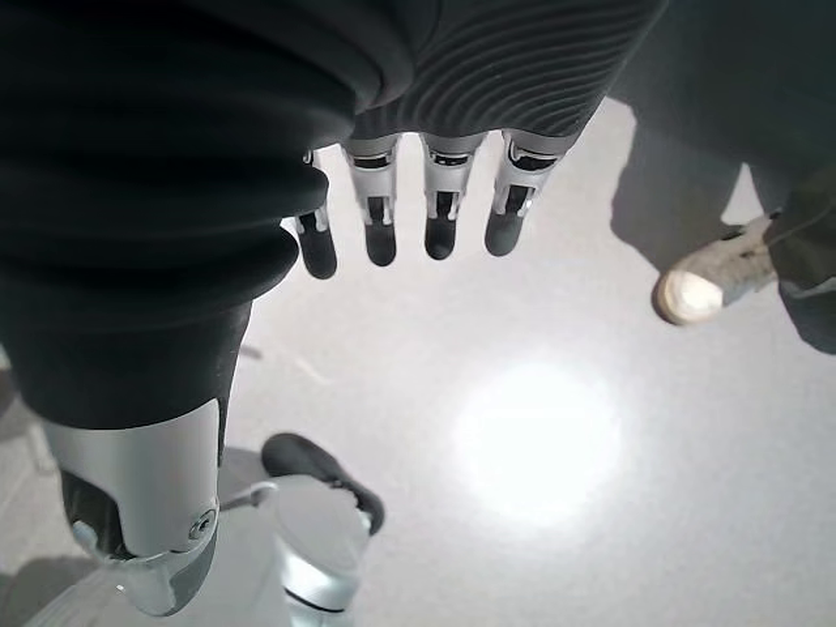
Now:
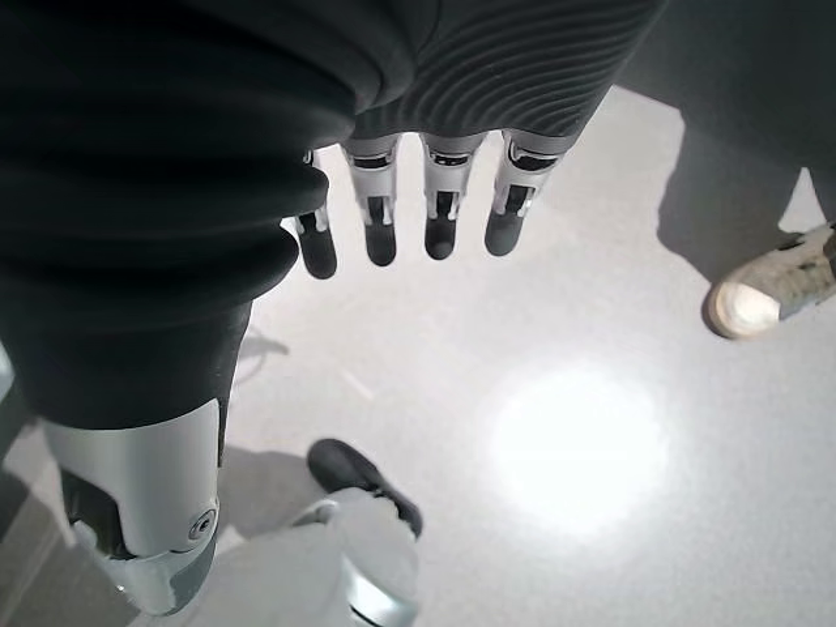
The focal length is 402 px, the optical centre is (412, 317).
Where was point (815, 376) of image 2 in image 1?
[755, 360]
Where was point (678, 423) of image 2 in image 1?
[630, 407]
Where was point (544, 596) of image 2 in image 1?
[504, 580]
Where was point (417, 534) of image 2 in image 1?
[376, 524]
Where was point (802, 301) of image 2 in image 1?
[743, 287]
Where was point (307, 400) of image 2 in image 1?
[263, 393]
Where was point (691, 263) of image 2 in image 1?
[642, 253]
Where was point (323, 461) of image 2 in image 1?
[278, 455]
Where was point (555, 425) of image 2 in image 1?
[515, 411]
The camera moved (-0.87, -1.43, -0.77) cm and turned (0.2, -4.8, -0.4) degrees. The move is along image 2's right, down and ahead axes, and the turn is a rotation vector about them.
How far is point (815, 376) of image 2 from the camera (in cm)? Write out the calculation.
In image 1: (755, 360)
Lens distortion: small
With the camera's turn undone = (755, 360) rotated by (-0.2, 4.8, 0.4) degrees = (818, 368)
Disparity in y = 368 - 376 = -8 px, too small to triangulate
Depth by eye ≈ 60.8 cm
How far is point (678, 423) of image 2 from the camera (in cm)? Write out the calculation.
In image 1: (630, 407)
Lens distortion: small
With the camera's turn undone = (630, 407) rotated by (-0.2, 4.8, 0.4) degrees = (675, 415)
Disparity in y = 415 - 423 = -8 px, too small to triangulate
Depth by eye ≈ 59.9 cm
